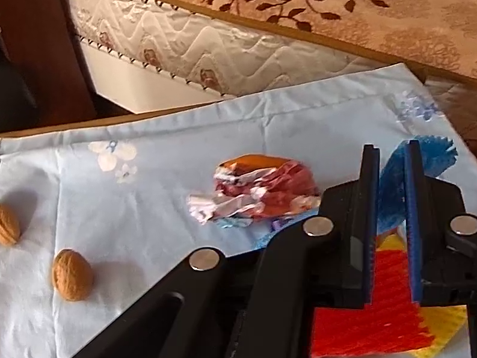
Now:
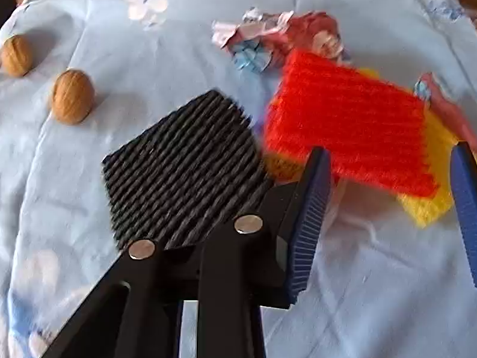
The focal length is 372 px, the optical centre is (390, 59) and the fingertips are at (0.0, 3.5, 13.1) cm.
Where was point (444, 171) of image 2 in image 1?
[439, 322]
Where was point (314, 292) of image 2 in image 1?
out of view
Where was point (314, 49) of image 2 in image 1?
[293, 212]
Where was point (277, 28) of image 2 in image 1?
[253, 205]
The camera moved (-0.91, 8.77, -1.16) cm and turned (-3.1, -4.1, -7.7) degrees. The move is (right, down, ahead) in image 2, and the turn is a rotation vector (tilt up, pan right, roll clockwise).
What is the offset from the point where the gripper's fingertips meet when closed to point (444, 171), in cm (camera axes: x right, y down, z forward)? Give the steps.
Same point in image 1: (439, 322)
Lens distortion: too large to triangulate
Depth ≈ 20.9 cm
Right of the camera ≈ 3.2 cm
Down from the camera ≈ 6.6 cm
From the fingertips = (right, down, depth) - fingertips = (3.2, 6.6, 20.9) - (0.0, 3.5, 13.1) = (3.2, 3.1, 7.8) cm
Between the fingers? no
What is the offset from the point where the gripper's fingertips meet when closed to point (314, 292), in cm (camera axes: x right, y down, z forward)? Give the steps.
Same point in image 1: out of view, so can't triangulate
Depth ≈ 16.2 cm
Right of the camera ≈ -3.9 cm
Down from the camera ≈ 12.1 cm
From the fingertips = (right, down, depth) - fingertips = (-3.9, 12.1, 16.2) - (0.0, 3.5, 13.1) = (-3.9, 8.6, 3.1) cm
Between the fingers? no
